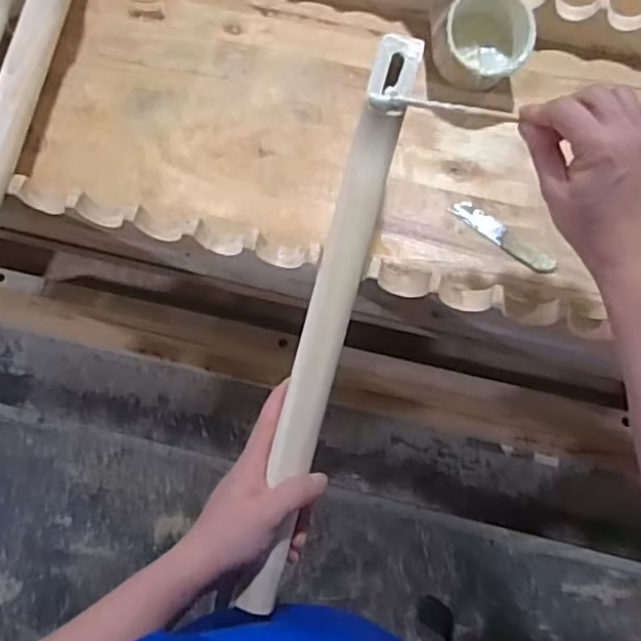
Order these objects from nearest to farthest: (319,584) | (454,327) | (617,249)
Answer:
(617,249) → (454,327) → (319,584)

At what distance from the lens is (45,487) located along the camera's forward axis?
1.399 metres

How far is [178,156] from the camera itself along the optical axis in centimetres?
60.8

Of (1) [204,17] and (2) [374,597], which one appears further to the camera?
(2) [374,597]

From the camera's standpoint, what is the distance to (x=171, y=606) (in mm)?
442

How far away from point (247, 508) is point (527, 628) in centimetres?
106.7

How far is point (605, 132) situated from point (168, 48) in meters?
0.441

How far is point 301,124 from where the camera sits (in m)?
0.624

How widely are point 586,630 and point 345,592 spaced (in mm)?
494

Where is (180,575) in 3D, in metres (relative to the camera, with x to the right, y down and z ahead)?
(-0.093, 0.170, 0.441)

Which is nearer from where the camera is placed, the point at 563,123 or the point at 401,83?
the point at 563,123

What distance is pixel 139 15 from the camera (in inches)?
26.63

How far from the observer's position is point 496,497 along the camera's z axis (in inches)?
26.80

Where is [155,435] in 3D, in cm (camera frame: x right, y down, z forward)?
(-17.6, 12.3, 70.6)

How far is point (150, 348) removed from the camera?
71.3cm

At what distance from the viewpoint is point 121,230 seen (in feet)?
1.773

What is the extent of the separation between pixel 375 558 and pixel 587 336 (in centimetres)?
99.0

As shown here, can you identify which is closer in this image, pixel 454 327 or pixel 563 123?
pixel 563 123

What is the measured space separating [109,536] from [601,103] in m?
1.283

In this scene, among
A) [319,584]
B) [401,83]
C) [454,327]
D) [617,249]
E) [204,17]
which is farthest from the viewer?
[319,584]

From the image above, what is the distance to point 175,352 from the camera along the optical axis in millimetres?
708

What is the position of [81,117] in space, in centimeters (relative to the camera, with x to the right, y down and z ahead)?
(-22.4, -19.1, 62.2)

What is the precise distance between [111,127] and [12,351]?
0.288 meters
